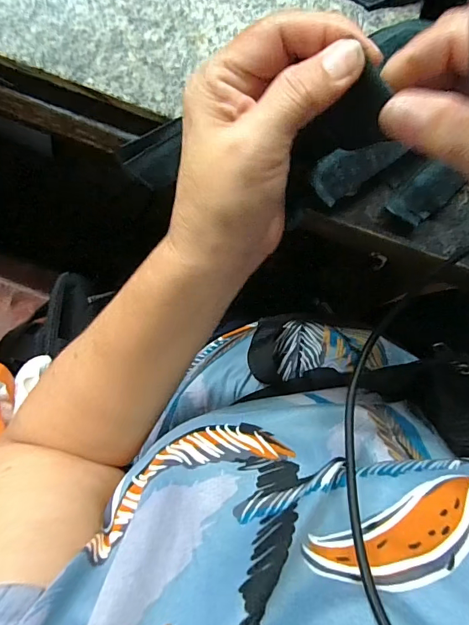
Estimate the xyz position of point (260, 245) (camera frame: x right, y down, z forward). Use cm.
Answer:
(1.4, -3.4, 19.6)

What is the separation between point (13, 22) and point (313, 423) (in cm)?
32.9

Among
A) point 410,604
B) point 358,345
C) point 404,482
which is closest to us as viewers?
point 410,604

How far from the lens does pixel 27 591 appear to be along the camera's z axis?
7.14 inches

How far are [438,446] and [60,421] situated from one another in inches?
10.19

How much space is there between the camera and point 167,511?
0.647 feet

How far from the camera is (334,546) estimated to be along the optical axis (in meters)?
0.21

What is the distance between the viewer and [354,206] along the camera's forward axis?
28.9 cm

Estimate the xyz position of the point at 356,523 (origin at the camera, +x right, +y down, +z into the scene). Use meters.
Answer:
(0.060, 0.101, 0.200)

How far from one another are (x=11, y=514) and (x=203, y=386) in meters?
0.18

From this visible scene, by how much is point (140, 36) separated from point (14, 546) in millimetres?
297

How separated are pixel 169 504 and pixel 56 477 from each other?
0.08m

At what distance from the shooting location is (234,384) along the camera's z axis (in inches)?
14.38

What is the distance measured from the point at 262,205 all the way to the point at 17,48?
0.22 m

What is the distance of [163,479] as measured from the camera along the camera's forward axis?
208mm

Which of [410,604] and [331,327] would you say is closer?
[410,604]

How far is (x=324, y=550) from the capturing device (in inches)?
8.20

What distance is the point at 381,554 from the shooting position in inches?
8.06

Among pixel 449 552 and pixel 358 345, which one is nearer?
pixel 449 552

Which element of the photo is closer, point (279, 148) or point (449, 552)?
point (279, 148)

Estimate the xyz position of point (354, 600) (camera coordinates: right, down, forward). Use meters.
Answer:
(0.052, 0.123, 0.180)

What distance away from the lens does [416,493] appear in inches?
8.73

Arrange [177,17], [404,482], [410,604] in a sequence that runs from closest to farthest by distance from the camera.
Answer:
[410,604]
[404,482]
[177,17]
